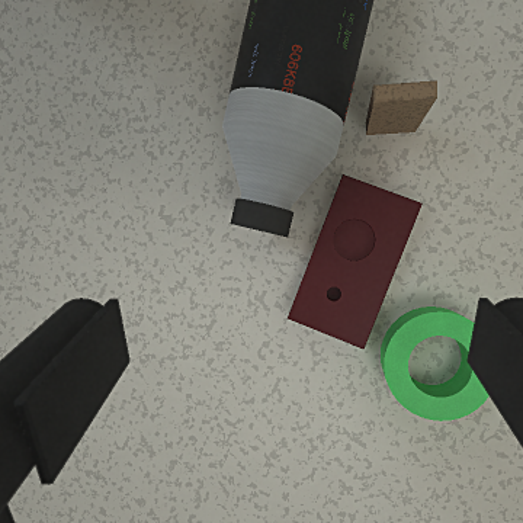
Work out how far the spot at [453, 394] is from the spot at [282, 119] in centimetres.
Around 15.9 centimetres.
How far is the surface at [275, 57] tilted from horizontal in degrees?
Around 9°.
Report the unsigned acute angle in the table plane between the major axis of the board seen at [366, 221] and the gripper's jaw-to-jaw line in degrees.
Around 69°.
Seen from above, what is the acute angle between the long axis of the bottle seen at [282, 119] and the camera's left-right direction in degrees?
Around 77°.
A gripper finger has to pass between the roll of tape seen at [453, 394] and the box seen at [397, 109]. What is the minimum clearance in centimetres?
Around 9.7 centimetres.
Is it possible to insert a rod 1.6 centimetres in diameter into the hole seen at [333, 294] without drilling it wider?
No.
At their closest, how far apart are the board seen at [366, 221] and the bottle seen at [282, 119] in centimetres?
Around 1.1 centimetres.
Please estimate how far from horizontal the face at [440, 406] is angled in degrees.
Around 0°.
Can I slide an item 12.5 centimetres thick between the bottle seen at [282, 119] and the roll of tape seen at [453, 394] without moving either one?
No.
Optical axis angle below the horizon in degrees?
Around 79°.
